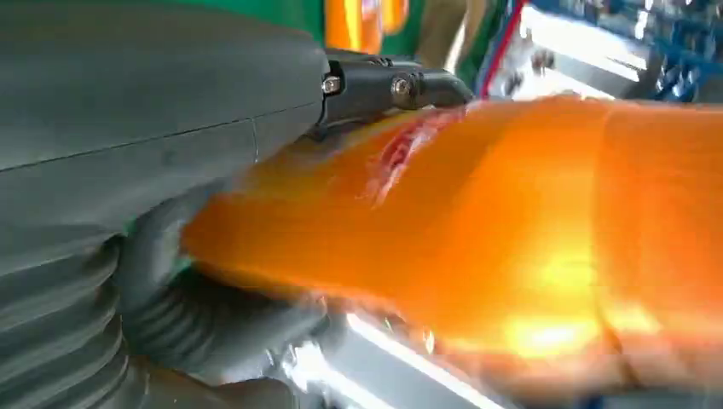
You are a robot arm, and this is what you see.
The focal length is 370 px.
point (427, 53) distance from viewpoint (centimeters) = 87.2
